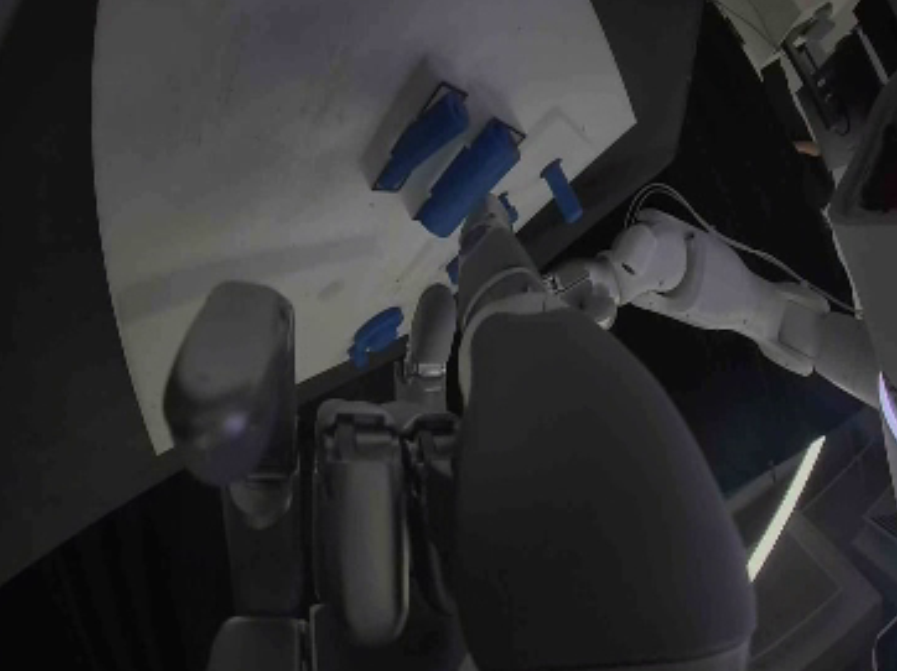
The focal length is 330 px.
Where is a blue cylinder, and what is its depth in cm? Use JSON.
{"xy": [494, 149], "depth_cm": 15.1}
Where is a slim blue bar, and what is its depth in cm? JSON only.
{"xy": [439, 122], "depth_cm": 12.3}
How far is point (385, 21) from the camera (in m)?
0.09
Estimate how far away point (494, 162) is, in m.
0.15
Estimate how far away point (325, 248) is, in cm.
18.0
